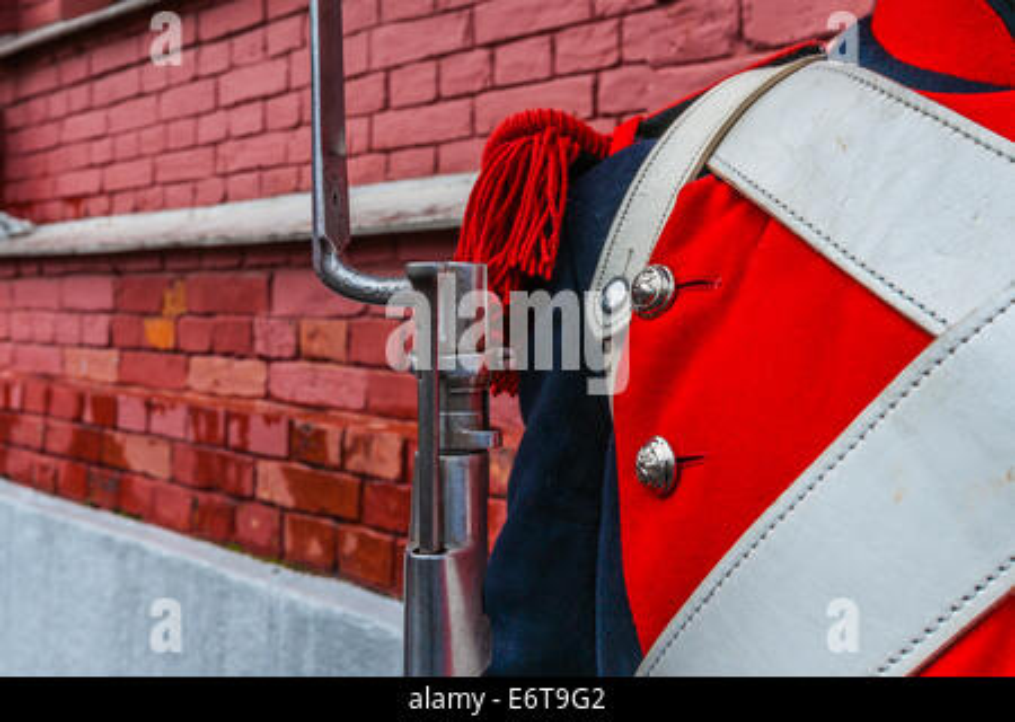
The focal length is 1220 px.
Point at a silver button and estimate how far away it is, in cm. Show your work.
Location: (657, 465)
Opposite edges: (652, 438), (662, 495)
Size in pixels = √((662 - 652)² + (495 - 438)²) = 58 px
Physical size ≈ 2.1 cm
Distance = focal length × physical size / size in pixels = 1220 × 2.1 / 58 = 44.2 cm
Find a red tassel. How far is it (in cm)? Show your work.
Location: (524, 201)
Opposite edges: (495, 391), (551, 111)
Size in pixels = √((551 - 495)² + (391 - 111)²) = 286 px
Physical size ≈ 11.7 cm
Distance = focal length × physical size / size in pixels = 1220 × 11.7 / 286 = 49.9 cm
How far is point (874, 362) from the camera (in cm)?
40.9
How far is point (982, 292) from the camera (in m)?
0.390
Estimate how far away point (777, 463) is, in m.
0.423
